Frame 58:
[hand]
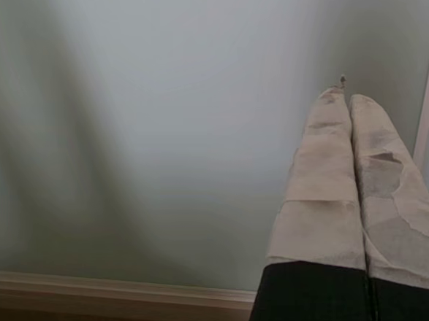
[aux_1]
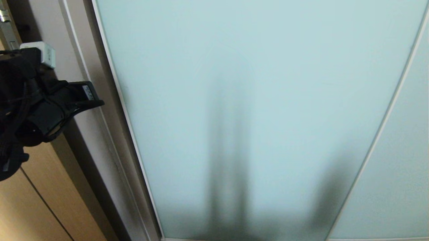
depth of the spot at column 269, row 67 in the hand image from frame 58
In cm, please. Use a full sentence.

Seen from the camera, the spot at column 269, row 67 in the hand image from frame 58 lies at a depth of 48.1 cm.

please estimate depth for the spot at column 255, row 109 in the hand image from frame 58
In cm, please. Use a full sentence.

In camera coordinates, the spot at column 255, row 109 in the hand image from frame 58 has a depth of 52.1 cm.

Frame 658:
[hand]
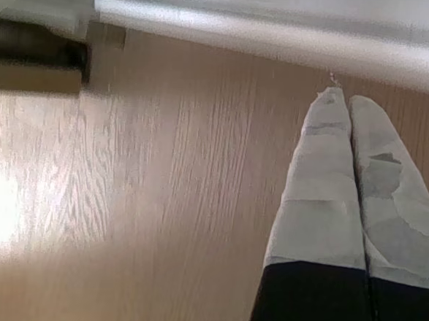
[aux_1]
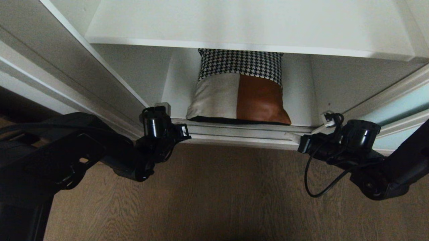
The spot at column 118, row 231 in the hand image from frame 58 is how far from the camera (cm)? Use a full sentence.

The z-distance from the camera to the spot at column 118, row 231 in the hand image from frame 58 is 73.2 cm.

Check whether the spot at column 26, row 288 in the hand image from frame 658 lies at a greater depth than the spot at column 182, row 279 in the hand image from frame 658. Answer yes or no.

yes

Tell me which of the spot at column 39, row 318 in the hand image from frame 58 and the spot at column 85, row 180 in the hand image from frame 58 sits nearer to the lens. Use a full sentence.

Of the spot at column 39, row 318 in the hand image from frame 58 and the spot at column 85, row 180 in the hand image from frame 58, the one in front from the camera's view is the spot at column 85, row 180 in the hand image from frame 58.

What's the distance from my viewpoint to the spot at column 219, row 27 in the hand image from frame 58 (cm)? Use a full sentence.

The spot at column 219, row 27 in the hand image from frame 58 sits 46.3 cm from the camera.

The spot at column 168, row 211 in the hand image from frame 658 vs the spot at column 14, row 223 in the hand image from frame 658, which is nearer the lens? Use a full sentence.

Of the spot at column 14, row 223 in the hand image from frame 658 and the spot at column 168, row 211 in the hand image from frame 658, the one nearer the lens is the spot at column 168, row 211 in the hand image from frame 658.

